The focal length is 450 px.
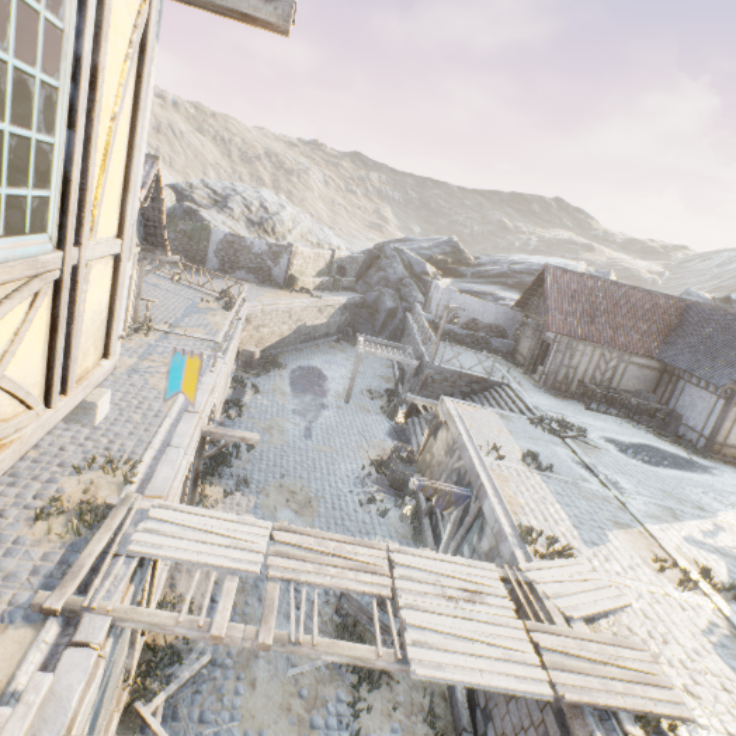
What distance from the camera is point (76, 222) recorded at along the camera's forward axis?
2.43m

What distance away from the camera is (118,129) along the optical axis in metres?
2.72

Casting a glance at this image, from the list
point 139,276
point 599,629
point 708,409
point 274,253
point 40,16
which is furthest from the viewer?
point 274,253

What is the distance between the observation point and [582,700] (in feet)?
21.6

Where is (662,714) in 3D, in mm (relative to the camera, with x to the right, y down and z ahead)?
(4012, 4716, 6785)

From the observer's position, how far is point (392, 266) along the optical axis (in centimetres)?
3771

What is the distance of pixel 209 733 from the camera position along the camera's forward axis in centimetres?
810

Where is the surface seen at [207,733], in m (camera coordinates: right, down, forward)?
(-2.81, 6.28, 8.09)

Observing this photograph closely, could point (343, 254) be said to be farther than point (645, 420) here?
Yes

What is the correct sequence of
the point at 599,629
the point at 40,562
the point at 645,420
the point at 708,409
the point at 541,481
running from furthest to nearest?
the point at 645,420, the point at 708,409, the point at 541,481, the point at 599,629, the point at 40,562

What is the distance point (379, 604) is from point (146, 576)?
5.44 meters

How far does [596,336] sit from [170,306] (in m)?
20.5

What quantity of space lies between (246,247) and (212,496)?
2118cm

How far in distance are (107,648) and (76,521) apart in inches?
83.7

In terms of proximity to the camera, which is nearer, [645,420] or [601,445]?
[601,445]

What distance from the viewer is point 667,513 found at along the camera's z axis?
13589 mm

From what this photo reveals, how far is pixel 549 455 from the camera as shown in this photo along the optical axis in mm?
15374

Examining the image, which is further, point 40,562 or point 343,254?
point 343,254

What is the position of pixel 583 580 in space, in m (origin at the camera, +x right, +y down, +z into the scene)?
(4.17, 4.10, 9.35)

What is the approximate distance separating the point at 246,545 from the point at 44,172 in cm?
661

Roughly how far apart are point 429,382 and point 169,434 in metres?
14.8

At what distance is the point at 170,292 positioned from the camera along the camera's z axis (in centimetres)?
2237

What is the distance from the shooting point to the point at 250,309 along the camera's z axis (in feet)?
78.5
